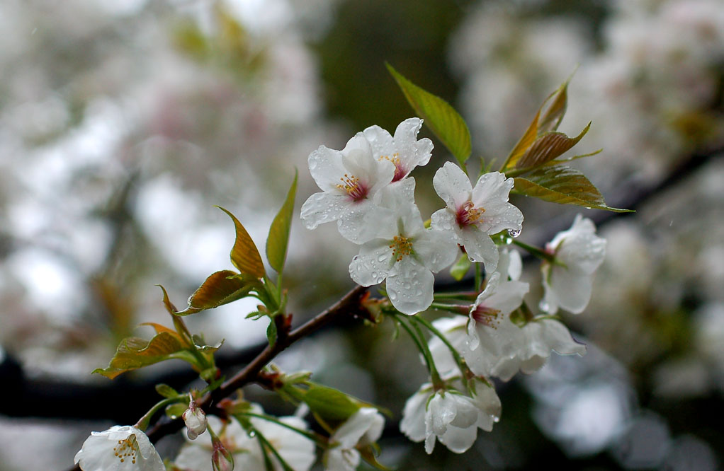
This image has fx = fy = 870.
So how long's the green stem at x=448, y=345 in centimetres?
2.5 cm
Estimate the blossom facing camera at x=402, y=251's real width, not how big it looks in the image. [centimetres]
3.5 cm
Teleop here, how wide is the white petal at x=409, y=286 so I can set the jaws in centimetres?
1.2 cm
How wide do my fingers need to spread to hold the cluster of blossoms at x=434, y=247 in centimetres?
8.0 cm
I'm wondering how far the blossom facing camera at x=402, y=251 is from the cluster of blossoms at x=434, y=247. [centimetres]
0.9 cm
